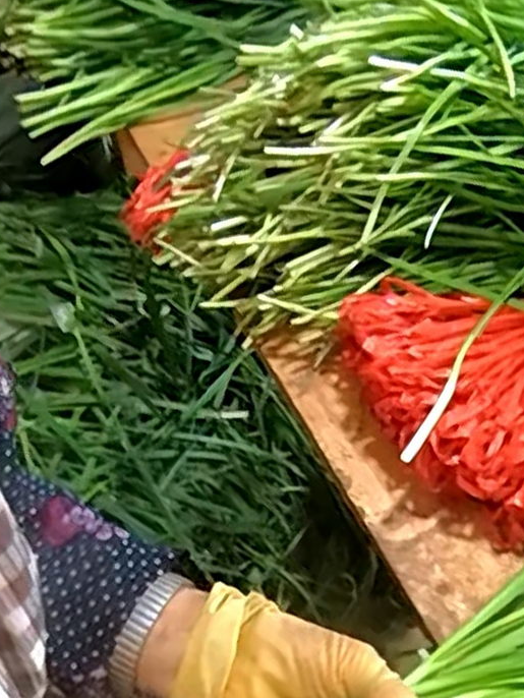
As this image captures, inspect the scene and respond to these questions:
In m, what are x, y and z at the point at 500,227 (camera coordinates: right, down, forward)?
(0.155, -0.078, 0.497)

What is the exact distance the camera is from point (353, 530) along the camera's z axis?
970 millimetres

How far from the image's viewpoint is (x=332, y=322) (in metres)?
0.495

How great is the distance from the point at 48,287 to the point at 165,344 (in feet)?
0.525

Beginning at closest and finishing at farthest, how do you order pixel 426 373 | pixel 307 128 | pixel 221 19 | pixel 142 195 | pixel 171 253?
pixel 426 373 < pixel 307 128 < pixel 171 253 < pixel 142 195 < pixel 221 19

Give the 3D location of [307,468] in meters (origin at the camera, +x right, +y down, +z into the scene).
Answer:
(0.060, 0.156, 0.978)

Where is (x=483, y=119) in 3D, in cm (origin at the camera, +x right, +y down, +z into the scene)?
(13.8, -14.2, 48.1)

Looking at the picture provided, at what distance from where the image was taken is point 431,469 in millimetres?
427

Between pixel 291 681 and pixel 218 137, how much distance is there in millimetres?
373

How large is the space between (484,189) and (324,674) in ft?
1.039

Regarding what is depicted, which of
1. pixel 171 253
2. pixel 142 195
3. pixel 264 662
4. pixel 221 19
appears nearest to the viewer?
pixel 264 662

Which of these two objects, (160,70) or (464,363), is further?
(160,70)

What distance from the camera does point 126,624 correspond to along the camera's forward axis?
352 mm

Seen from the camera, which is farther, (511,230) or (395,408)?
(511,230)

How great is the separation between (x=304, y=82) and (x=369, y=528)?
11.03 inches

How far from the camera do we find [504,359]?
45.1 centimetres

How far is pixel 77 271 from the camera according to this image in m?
0.844

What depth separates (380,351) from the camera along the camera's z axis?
0.445 m

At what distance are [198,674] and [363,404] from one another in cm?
21.2

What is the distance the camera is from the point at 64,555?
37.9 cm

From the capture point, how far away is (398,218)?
0.486m

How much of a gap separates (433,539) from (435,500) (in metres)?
0.025
